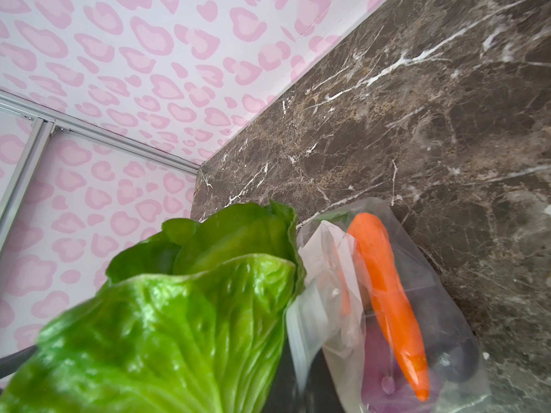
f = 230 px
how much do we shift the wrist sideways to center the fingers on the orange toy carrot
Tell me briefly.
Around 80 millimetres to the right.

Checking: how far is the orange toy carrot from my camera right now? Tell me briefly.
Around 163 millimetres.

